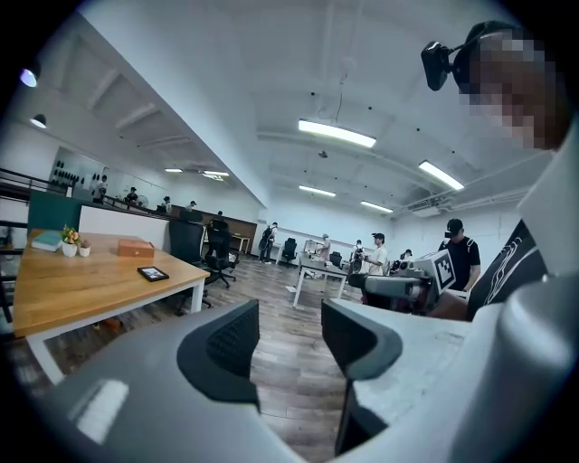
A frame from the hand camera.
- Is point x=286, y=304 nearer the camera than point x=345, y=167, or is it the reverse?
- Should be point x=286, y=304.
- Checking: how far is point x=397, y=138 from my camera right now? Answer in m.
- Somewhere near 1.95 metres.
- Depth comparison between point x=323, y=346 and point x=185, y=196: which is farther?
- Point x=185, y=196.
